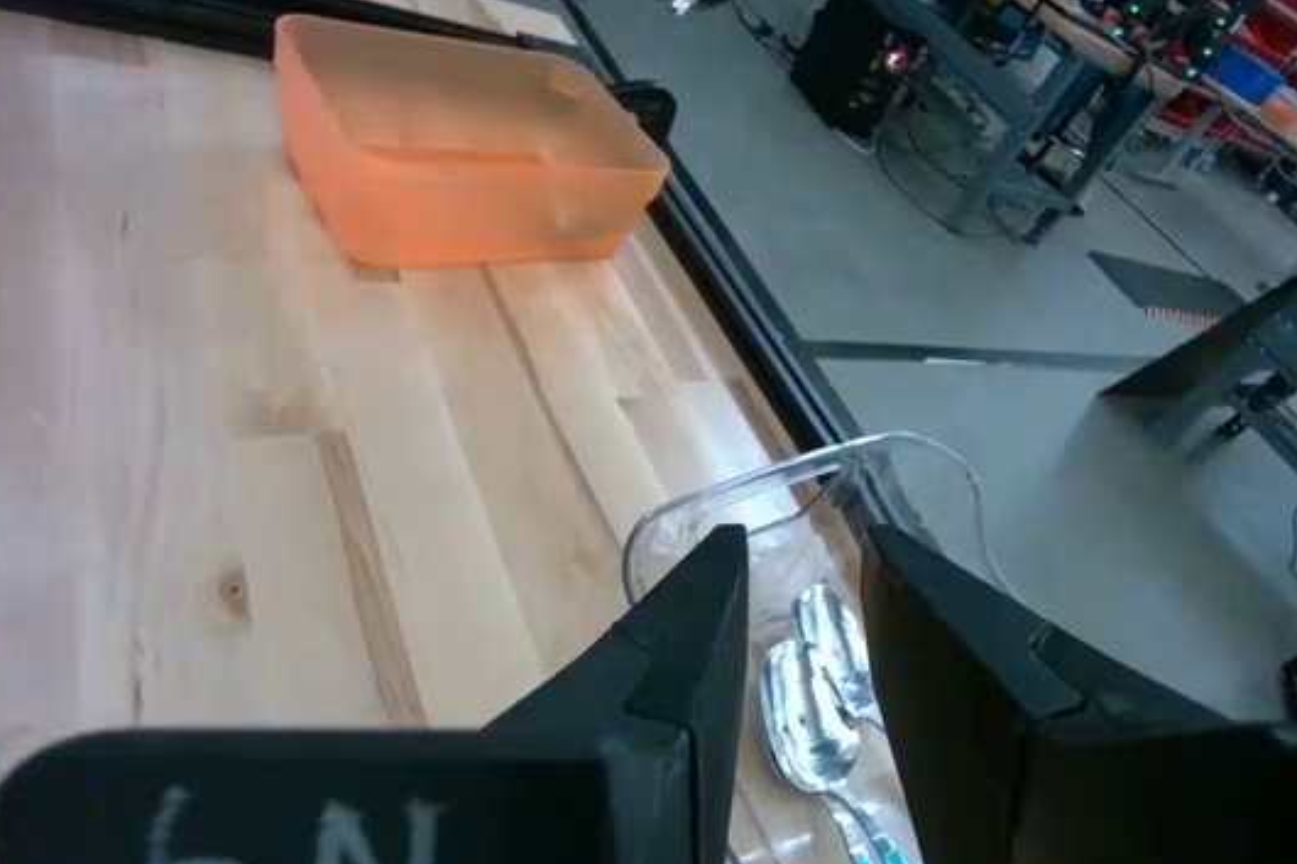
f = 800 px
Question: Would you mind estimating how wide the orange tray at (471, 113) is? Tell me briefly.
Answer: The orange tray at (471, 113): about 0.20 metres.

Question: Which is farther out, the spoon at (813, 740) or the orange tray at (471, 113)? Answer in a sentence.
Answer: I think the orange tray.

